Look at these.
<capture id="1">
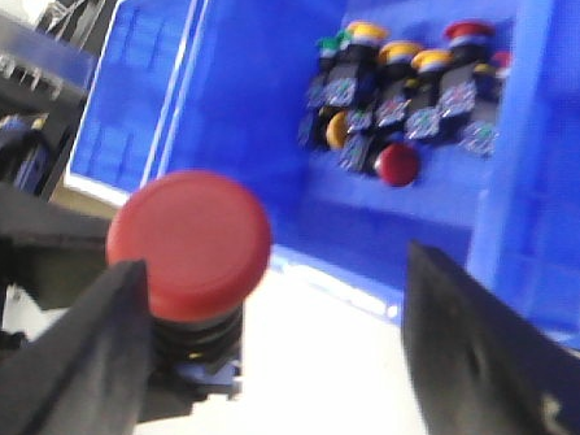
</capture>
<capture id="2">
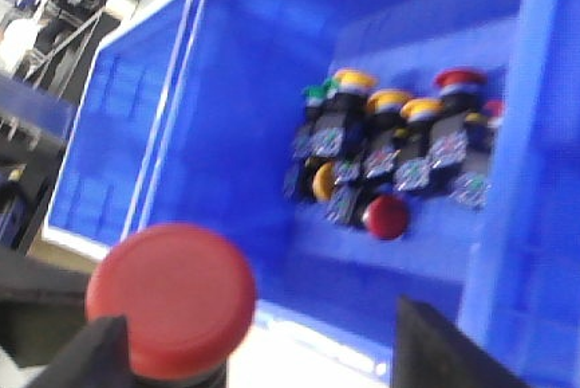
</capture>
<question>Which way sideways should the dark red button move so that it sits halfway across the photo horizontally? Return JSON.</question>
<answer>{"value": "right"}</answer>
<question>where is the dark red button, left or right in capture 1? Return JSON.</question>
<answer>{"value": "left"}</answer>
